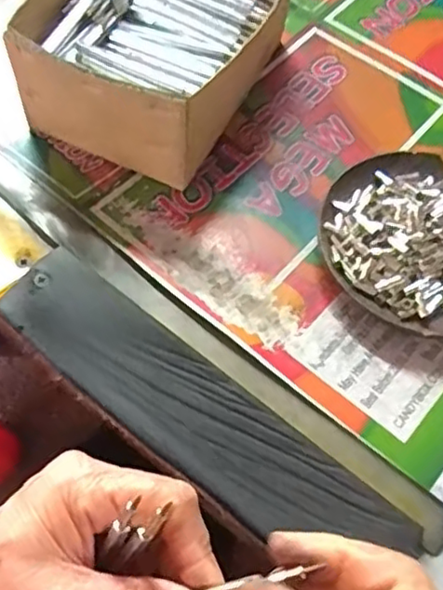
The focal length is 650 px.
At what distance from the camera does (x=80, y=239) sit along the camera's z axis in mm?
362

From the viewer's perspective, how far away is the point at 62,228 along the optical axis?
36.3cm

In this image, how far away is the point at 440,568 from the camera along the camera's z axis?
29.4 cm

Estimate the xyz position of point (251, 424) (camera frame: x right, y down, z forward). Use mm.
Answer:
(14, 61, 307)

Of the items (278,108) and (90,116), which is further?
(278,108)

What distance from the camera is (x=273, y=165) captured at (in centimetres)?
40.0

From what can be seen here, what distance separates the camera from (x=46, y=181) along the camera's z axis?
37.7cm

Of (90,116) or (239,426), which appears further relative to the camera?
(90,116)

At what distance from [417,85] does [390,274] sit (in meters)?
0.163

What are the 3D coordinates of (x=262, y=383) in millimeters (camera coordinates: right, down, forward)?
(21, 45, 331)

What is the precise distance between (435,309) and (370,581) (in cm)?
17.1

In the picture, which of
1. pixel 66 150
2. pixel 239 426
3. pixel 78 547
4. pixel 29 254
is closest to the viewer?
pixel 78 547

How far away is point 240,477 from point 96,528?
0.084 m

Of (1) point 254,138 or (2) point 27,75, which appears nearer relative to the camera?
(2) point 27,75

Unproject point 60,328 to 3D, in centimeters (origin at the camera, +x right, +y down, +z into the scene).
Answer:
(-8.2, 1.7, 32.8)

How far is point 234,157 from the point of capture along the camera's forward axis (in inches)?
15.71

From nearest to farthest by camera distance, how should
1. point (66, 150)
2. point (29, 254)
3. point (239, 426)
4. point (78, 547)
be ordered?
1. point (78, 547)
2. point (239, 426)
3. point (29, 254)
4. point (66, 150)

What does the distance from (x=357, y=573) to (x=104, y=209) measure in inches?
9.44

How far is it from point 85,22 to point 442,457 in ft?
1.014

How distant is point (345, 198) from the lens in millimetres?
370

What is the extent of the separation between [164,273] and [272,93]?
15.2cm

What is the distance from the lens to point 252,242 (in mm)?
370

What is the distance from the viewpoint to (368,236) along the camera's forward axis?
0.353 meters
